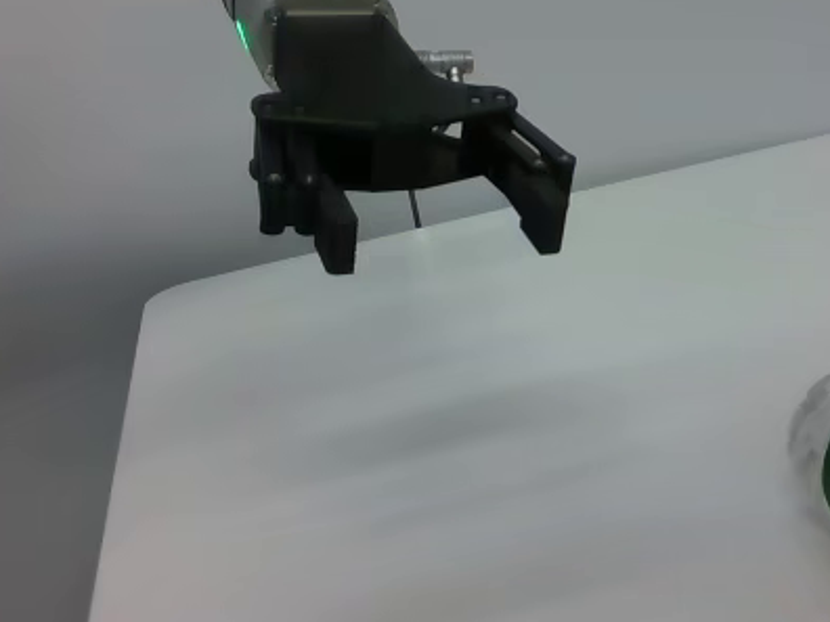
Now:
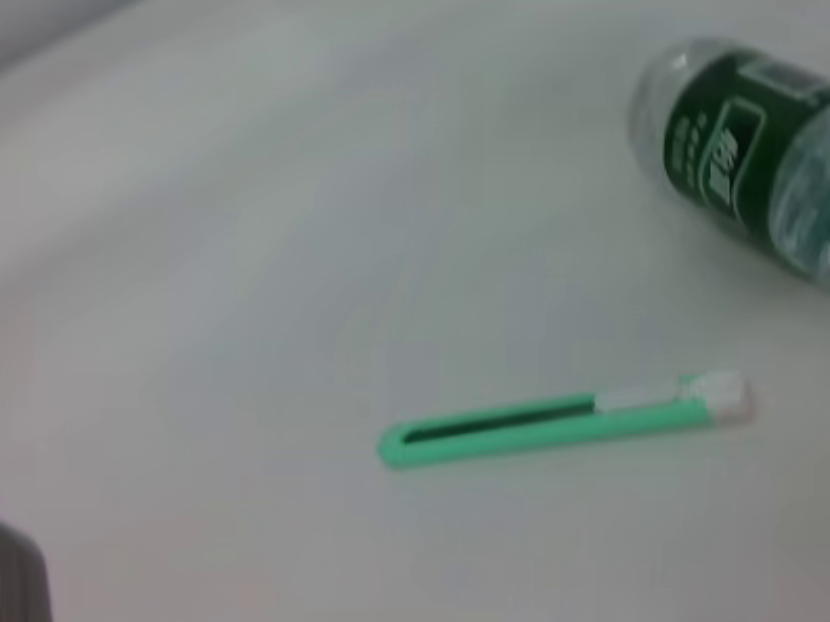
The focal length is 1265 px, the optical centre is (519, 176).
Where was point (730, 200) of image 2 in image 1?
out of view
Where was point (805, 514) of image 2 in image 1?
out of view
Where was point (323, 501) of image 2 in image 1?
out of view
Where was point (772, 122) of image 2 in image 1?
out of view
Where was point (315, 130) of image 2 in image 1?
[471, 388]
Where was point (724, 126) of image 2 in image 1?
out of view
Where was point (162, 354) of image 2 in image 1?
[293, 549]
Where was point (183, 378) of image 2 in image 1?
[310, 573]
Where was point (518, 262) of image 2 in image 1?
[655, 541]
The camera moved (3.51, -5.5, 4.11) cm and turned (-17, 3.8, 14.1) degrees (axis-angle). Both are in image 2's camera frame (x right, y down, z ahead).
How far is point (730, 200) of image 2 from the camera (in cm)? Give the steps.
In image 1: out of view, so can't triangulate
Estimated depth ≈ 41.6 cm
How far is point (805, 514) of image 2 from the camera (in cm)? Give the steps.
In image 1: out of view, so can't triangulate
Estimated depth ≈ 35.8 cm
